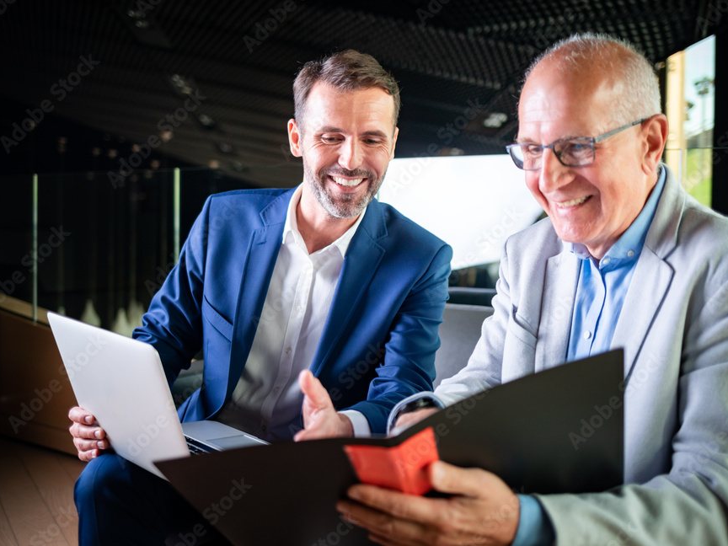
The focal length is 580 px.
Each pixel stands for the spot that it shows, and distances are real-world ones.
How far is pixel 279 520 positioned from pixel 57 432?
3366 mm

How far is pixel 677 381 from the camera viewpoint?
3.49 ft

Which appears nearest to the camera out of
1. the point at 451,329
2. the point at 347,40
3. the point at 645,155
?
the point at 645,155

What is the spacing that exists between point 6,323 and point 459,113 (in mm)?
4495

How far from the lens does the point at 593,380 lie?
33.5 inches

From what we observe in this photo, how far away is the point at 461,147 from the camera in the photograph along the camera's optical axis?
6.48m

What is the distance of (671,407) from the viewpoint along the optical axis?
41.8 inches

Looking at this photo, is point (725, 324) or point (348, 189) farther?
point (348, 189)

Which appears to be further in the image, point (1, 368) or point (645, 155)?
point (1, 368)

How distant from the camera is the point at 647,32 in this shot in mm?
4397

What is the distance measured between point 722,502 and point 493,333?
649 mm

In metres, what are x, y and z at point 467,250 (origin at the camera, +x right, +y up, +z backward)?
(0.47, 0.10, -2.61)

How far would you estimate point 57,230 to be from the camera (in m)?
4.32

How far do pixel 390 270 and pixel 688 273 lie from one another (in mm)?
919

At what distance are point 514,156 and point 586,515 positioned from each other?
74cm

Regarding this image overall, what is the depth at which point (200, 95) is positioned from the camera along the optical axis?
7.05 meters

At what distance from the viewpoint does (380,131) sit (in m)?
1.80

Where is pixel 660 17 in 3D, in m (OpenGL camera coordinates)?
(2.21, 1.91, -4.28)

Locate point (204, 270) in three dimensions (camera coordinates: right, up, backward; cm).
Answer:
(-52, 1, -190)

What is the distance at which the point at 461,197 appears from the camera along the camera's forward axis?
2558 mm

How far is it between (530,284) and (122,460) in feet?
3.70

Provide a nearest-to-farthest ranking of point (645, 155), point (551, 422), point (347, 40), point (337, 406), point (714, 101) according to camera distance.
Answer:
point (551, 422), point (645, 155), point (337, 406), point (714, 101), point (347, 40)

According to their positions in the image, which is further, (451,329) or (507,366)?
(451,329)
